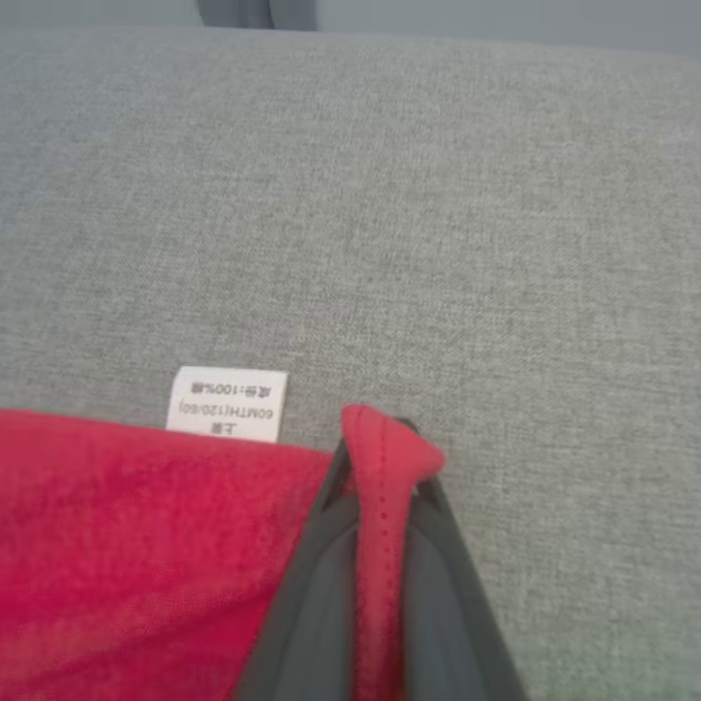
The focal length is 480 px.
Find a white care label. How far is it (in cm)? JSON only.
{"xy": [229, 402], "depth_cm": 11.0}
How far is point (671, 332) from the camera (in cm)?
11.4
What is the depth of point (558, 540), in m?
0.10
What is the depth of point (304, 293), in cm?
12.1
